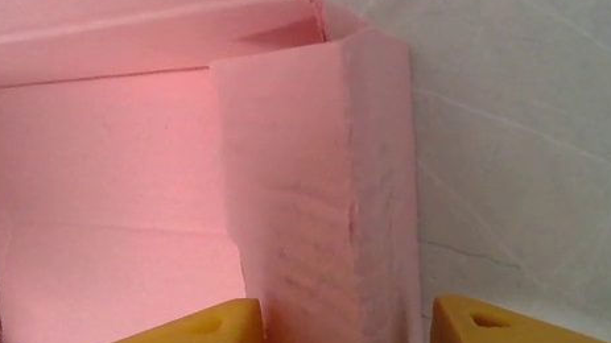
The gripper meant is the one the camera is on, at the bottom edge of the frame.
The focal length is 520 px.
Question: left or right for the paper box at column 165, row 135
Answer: Looks like left.

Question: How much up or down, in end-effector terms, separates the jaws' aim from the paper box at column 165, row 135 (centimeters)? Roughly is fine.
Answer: About 1 centimetre up.

